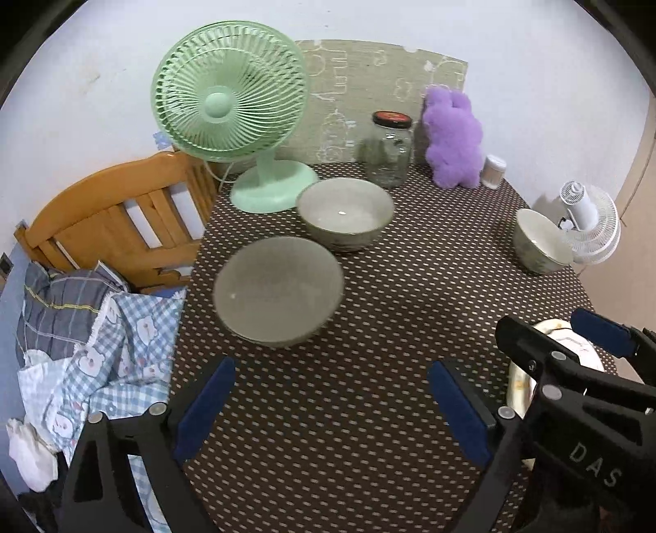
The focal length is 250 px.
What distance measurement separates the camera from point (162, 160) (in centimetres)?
40.4

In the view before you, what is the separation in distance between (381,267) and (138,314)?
2.244 ft

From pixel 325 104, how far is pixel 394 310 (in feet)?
1.365

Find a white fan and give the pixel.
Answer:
(591, 221)

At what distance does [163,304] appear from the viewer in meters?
0.609

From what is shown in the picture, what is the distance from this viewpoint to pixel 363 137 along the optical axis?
476 millimetres

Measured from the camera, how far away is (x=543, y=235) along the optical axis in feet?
1.052

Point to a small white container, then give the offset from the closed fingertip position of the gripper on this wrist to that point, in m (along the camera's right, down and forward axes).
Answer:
[494,170], offset (0.371, -0.293, 0.305)

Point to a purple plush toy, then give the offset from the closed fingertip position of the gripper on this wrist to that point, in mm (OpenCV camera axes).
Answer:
(451, 139), offset (237, -319, 259)

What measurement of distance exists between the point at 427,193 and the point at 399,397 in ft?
1.247

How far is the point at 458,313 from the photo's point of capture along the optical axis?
0.290 m

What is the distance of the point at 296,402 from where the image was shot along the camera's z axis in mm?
236

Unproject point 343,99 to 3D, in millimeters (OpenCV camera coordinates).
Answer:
(28, -370, 401)

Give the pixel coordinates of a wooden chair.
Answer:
[115, 221]

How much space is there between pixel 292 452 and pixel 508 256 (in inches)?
16.69

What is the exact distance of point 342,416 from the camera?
0.741 feet

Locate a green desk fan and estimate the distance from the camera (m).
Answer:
[230, 107], 0.221 m

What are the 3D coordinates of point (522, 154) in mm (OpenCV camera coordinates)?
(550, -374, 490)

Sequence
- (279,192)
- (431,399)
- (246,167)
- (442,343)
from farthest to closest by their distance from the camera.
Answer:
(246,167) > (279,192) > (442,343) > (431,399)

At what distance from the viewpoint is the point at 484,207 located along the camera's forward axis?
0.429m

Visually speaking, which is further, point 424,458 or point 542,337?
point 424,458

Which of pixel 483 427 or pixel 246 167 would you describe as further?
pixel 246 167

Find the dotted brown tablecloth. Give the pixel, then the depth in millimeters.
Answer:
(328,410), 230 millimeters
